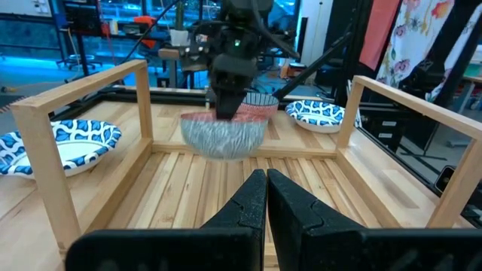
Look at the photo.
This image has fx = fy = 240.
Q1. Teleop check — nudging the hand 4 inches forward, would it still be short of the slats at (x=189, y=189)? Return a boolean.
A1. true

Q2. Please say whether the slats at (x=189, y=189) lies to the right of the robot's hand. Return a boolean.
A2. false

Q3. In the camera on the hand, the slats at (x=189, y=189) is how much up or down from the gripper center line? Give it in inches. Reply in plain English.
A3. The up/down offset of the slats at (x=189, y=189) from the tool axis, in the gripper's frame, is 5.8 inches down.

